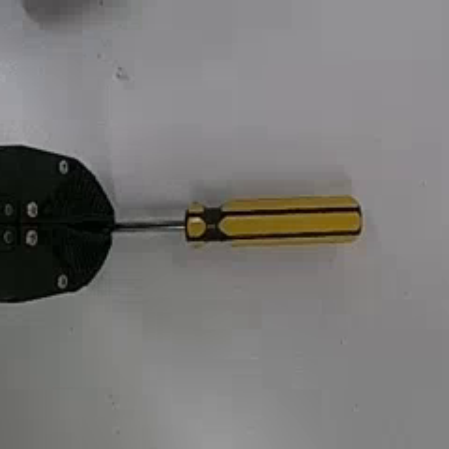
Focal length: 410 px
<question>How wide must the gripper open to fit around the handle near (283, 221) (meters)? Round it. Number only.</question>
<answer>0.02</answer>
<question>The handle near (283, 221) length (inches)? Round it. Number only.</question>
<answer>3</answer>
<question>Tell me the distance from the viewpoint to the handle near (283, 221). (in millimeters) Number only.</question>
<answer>171</answer>
